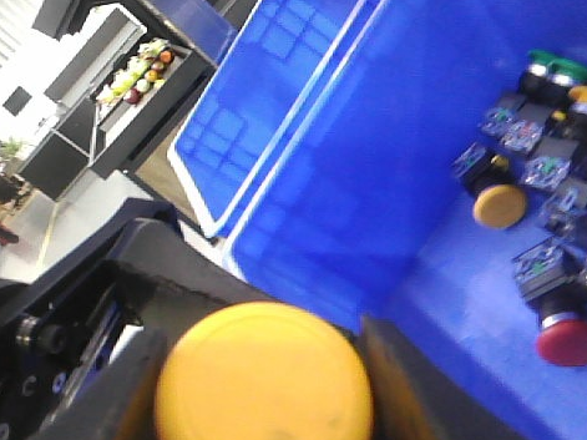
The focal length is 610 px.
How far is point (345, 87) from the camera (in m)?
0.498
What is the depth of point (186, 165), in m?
0.896
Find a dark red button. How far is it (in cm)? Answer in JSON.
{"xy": [570, 342], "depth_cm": 36.7}
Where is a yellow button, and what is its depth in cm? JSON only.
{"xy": [500, 205], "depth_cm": 46.9}
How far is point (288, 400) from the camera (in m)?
0.109
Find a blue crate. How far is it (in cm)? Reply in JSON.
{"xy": [357, 226], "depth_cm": 53.5}
